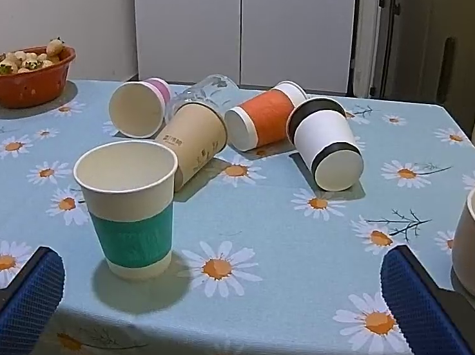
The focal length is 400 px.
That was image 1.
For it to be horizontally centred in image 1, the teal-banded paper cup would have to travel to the right.
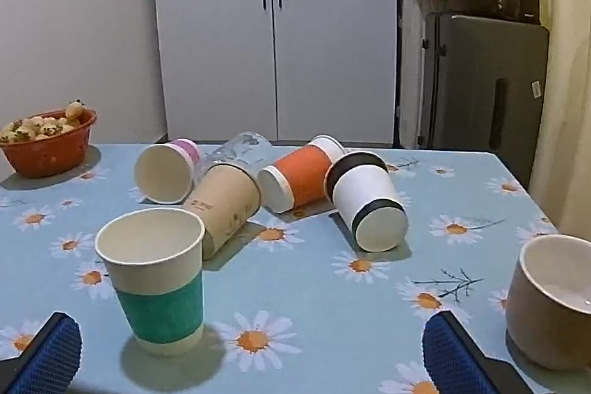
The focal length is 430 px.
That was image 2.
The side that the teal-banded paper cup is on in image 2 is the left.
